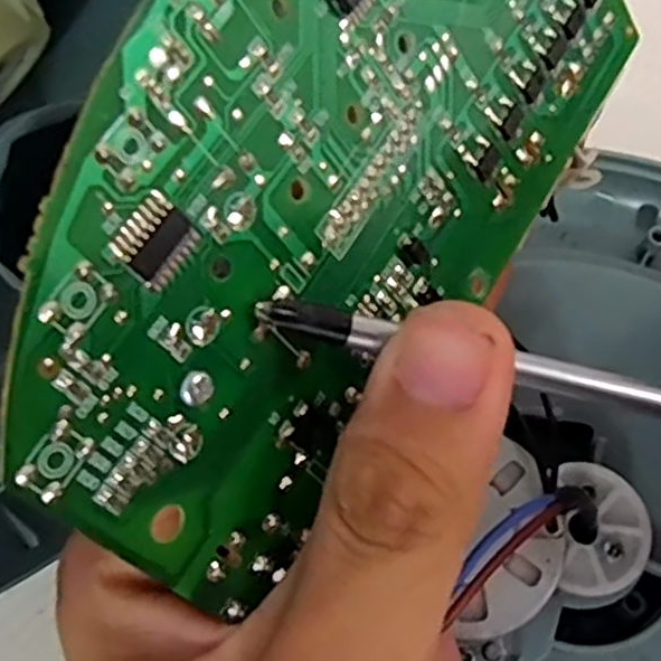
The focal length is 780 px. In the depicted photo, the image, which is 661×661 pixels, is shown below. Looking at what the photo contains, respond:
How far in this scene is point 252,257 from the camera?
0.113 metres

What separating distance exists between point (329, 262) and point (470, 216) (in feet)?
0.114

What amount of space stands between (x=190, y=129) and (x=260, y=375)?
1.48 inches

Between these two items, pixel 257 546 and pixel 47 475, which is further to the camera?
pixel 257 546

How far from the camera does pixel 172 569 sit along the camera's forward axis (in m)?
0.112

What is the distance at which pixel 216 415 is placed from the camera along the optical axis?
11.3 centimetres

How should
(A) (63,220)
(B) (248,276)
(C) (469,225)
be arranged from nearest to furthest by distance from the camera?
(A) (63,220) → (B) (248,276) → (C) (469,225)

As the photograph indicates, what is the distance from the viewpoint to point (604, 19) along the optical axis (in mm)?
164

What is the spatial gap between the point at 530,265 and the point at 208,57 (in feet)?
0.551

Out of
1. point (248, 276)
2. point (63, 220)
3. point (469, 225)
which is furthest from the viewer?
point (469, 225)

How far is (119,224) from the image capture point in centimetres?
9.8

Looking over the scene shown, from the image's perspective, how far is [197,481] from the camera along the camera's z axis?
0.372ft

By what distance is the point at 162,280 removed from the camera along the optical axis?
0.103 m

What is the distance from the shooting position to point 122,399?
0.102 metres

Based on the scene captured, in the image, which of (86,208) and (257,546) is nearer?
(86,208)

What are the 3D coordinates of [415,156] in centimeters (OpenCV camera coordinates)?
(1.4, -3.0, 13.3)

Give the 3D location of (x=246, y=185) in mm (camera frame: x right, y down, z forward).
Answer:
(-12, -21, 111)

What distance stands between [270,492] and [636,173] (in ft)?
0.629

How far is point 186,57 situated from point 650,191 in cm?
20.4

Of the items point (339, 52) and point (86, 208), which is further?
point (339, 52)

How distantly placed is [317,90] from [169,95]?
0.026 m

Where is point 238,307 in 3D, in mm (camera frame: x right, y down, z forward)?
(-13, -3, 114)

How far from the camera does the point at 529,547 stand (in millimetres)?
182
